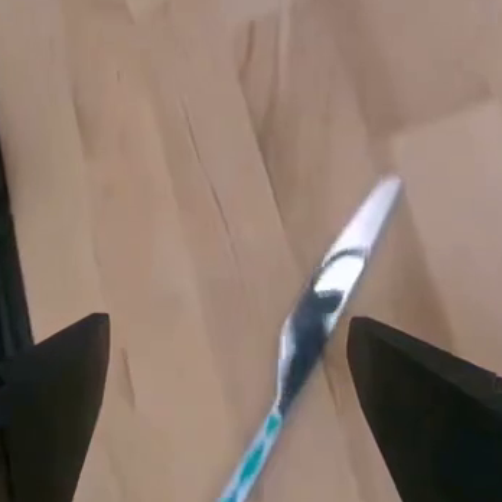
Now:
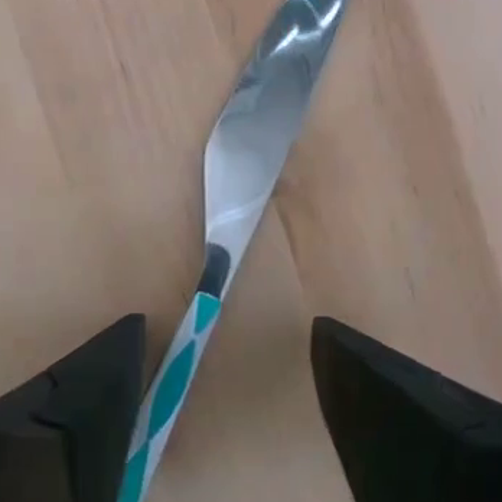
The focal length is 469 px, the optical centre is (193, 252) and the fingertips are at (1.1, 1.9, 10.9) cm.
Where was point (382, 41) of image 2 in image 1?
[399, 268]
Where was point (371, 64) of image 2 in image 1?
[389, 285]
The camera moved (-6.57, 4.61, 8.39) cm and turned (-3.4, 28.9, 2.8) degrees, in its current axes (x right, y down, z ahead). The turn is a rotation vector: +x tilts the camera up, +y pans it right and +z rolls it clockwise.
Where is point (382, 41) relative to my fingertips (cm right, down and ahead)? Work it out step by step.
Match in image 1: (399, 268)
Lens distortion: small
Without the rotation = (399, 268) rotated by (3.4, -28.9, -2.8) degrees = (150, 236)
Parallax in x = 150 - 382 = -232 px
Pixels from centre = 150 - 193 = -43 px
Depth = (focal length * move right - pixels from centre * move ahead) / parallax = (469 * (-6.57) - (-43) * 8.39) / (-232) = (-3081.33 - (-360.77)) / (-232) = -2720.56 / (-232) = 11.7 cm
Right of the camera = (x - centre x) * depth / focal length = (382 - 193) * 11.7 / 469 = 4.7 cm
Down from the camera = (y - centre y) * depth / focal length = (41 - 252) * 11.7 / 469 = -5.3 cm
From the fingertips = (right, down, depth) - fingertips = (4.7, -5.3, 11.7) - (1.1, 1.9, 10.9) = (3.6, -7.2, 0.8) cm
Is that point where the fingertips would close? no
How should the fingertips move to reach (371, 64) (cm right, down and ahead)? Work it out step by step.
Match in image 1: (389, 285)
Lens distortion: small
Without the rotation = (389, 285) rotated by (3.4, -28.9, -2.8) degrees = (142, 252)
Parallax in x = 142 - 371 = -229 px
Pixels from centre = 142 - 193 = -51 px
Depth = (focal length * move right - pixels from centre * move ahead) / parallax = (469 * (-6.57) - (-51) * 8.39) / (-229) = (-3081.33 - (-427.89)) / (-229) = -2653.44 / (-229) = 11.6 cm
Right of the camera = (x - centre x) * depth / focal length = (371 - 193) * 11.6 / 469 = 4.4 cm
Down from the camera = (y - centre y) * depth / focal length = (64 - 252) * 11.6 / 469 = -4.6 cm
From the fingertips = (right, down, depth) - fingertips = (4.4, -4.6, 11.6) - (1.1, 1.9, 10.9) = (3.3, -6.5, 0.7) cm
Is that point where the fingertips would close? no
